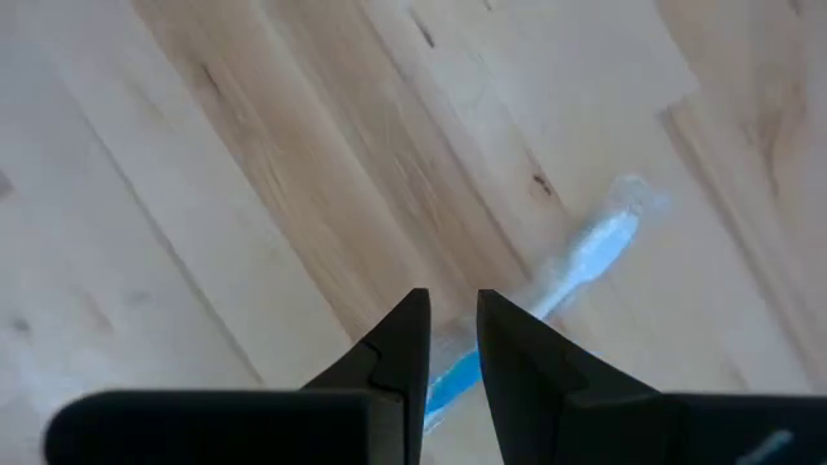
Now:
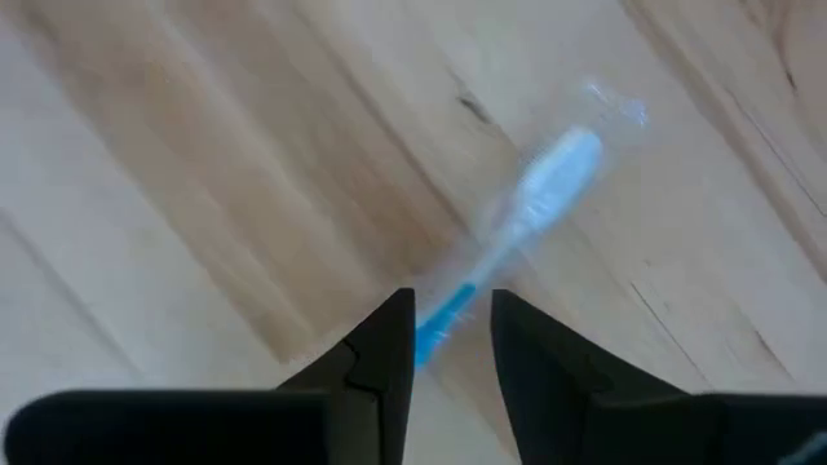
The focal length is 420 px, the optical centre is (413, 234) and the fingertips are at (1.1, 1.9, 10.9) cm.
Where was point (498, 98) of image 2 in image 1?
[563, 180]
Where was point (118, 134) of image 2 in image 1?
[261, 176]
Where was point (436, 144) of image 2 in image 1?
[512, 207]
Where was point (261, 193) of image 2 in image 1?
[370, 230]
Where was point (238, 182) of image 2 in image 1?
[352, 221]
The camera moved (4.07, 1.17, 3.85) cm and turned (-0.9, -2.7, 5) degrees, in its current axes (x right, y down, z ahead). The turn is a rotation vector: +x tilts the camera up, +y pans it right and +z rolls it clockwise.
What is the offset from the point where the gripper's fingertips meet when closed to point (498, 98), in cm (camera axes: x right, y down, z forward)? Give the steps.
In image 1: (563, 180)
Lens distortion: small
Corrected for the turn = (563, 180) rotated by (0.9, 2.7, -5) degrees = (580, 158)
Parallax in x = 580 - 498 = 82 px
Pixels from centre = 580 - 413 = 167 px
Depth = (focal length * move right - pixels from centre * move ahead) / parallax = (420 * 4.07 - 167 * 3.85) / 82 = (1709.4 - 642.95) / 82 = 1066.45 / 82 = 13.0 cm
Right of the camera = (x - centre x) * depth / focal length = (498 - 413) * 13.0 / 420 = 2.6 cm
Down from the camera = (y - centre y) * depth / focal length = (98 - 234) * 13.0 / 420 = -4.2 cm
From the fingertips = (right, down, depth) - fingertips = (2.6, -4.2, 13.0) - (1.1, 1.9, 10.9) = (1.5, -6.1, 2.1) cm
Between the fingers? no
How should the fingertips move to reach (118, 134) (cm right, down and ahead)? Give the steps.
In image 1: (261, 176)
Lens distortion: small
Corrected for the turn = (261, 176) rotated by (0.9, 2.7, -5) degrees = (278, 183)
Parallax in x = 278 - 118 = 160 px
Pixels from centre = 278 - 413 = -135 px
Depth = (focal length * move right - pixels from centre * move ahead) / parallax = (420 * 4.07 - (-135) * 3.85) / 160 = (1709.4 - (-519.75)) / 160 = 2229.15 / 160 = 13.9 cm
Right of the camera = (x - centre x) * depth / focal length = (118 - 413) * 13.9 / 420 = -9.8 cm
Down from the camera = (y - centre y) * depth / focal length = (134 - 234) * 13.9 / 420 = -3.3 cm
From the fingertips = (right, down, depth) - fingertips = (-9.8, -3.3, 13.9) - (1.1, 1.9, 10.9) = (-10.9, -5.2, 3.0) cm
Between the fingers? no
